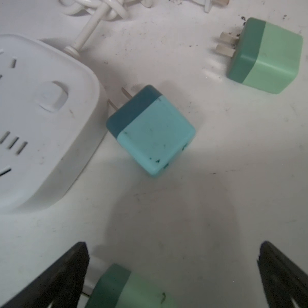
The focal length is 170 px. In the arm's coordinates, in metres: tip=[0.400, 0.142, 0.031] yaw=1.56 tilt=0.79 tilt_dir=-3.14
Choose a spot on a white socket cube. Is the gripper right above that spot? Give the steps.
White socket cube: pixel (7, 120)
Spot straight below the gripper: (172, 243)
Gap right in the picture ~ -0.095 m
Gap up in the picture ~ 0.066 m
Picture right, in the arm's axes = (cos(yaw), sin(yaw)) = (cos(1.56), sin(1.56)) = (0.011, 1.000)
Picture up, in the arm's axes = (-sin(yaw), cos(yaw)) = (-1.000, 0.011)
Move = gap right * picture right + gap up * picture up = -0.095 * (0.011, 1.000) + 0.066 * (-1.000, 0.011) = (-0.067, -0.094) m
New position = tip + move = (0.400, 0.142) + (-0.067, -0.094) = (0.333, 0.048) m
Length of the move = sqrt((-0.067)**2 + (-0.094)**2) = 0.115 m
Lined up (within 0.02 m)? 0.115 >= 0.02, so no
